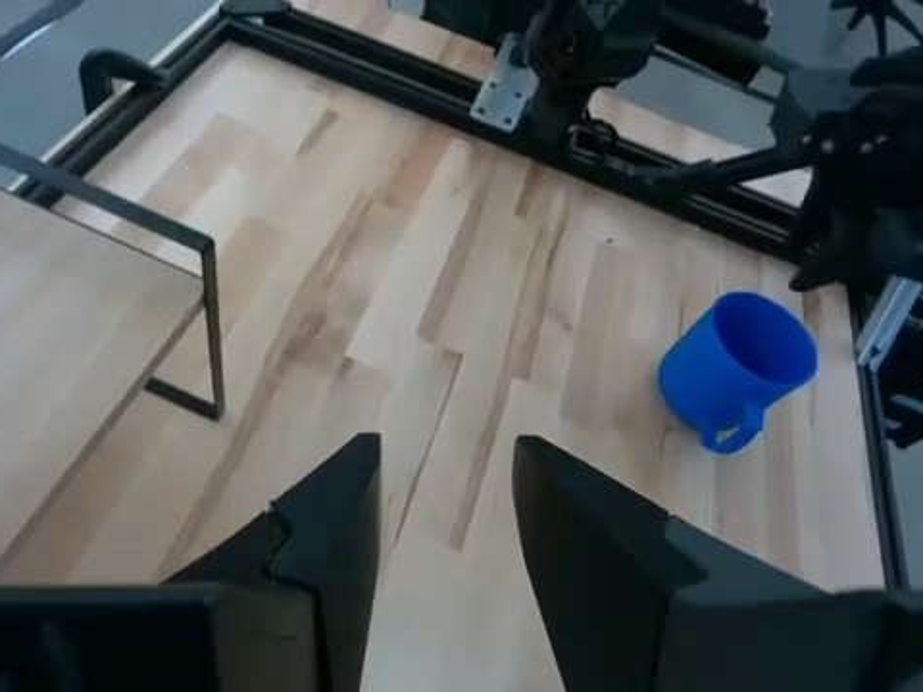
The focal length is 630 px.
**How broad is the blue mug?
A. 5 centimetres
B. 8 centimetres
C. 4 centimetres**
B.

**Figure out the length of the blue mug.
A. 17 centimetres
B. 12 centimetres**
B.

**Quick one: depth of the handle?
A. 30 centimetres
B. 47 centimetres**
B.

